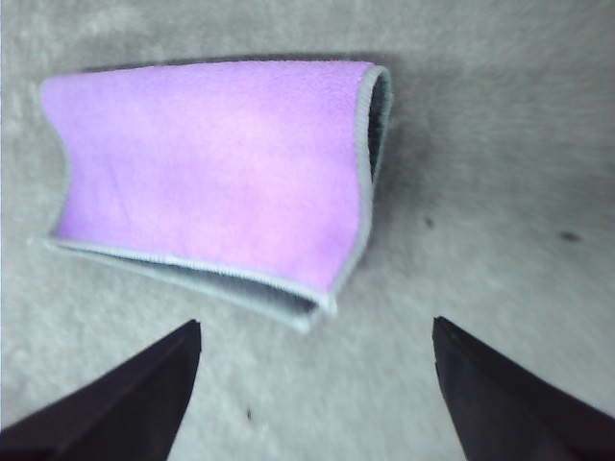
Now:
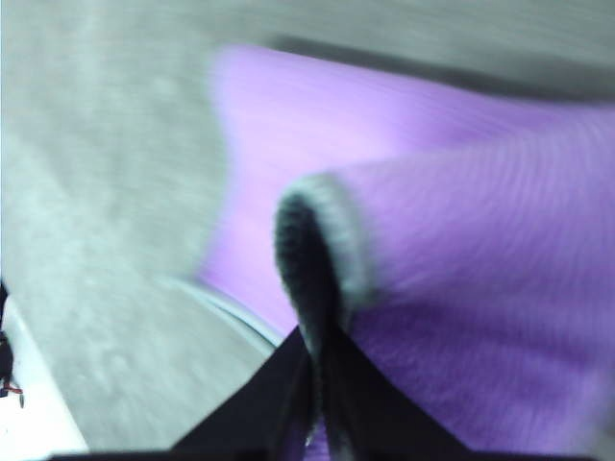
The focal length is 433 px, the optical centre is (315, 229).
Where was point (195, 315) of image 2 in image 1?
[66, 278]
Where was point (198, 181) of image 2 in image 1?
[48, 182]
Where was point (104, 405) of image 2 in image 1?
[12, 401]
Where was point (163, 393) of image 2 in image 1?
[56, 352]
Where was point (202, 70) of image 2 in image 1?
[35, 107]
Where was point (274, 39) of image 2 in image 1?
[77, 73]
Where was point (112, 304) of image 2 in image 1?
[2, 312]
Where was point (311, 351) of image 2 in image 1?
on the gripper
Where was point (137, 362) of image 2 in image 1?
[31, 344]
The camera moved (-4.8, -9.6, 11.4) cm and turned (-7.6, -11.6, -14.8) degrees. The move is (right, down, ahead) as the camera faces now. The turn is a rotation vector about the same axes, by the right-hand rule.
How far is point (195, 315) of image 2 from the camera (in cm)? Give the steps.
In image 1: (66, 278)
Lens distortion: small
Without the rotation = (66, 278) rotated by (7.6, 11.6, 14.8) degrees = (174, 170)
Disparity in y = 170 - 315 = -145 px
Pixels from centre = 170 - 229 = -59 px
Depth = (focal length · move down - pixels from centre · move ahead) / disparity = (433 · (-9.6) - (-59) · 11.4) / (-145) = (-4156.8 - (-672.6)) / (-145) = -3484.2 / (-145) = 24.0 cm
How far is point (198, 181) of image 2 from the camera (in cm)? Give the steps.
In image 1: (48, 182)
Lens distortion: small
Without the rotation = (48, 182) rotated by (7.6, 11.6, 14.8) degrees = (176, 78)
Disparity in y = 78 - 181 = -103 px
Pixels from centre = 78 - 229 = -151 px
Depth = (focal length · move down - pixels from centre · move ahead) / disparity = (433 · (-9.6) - (-151) · 11.4) / (-103) = (-4156.8 - (-1721.4)) / (-103) = -2435.4 / (-103) = 23.6 cm
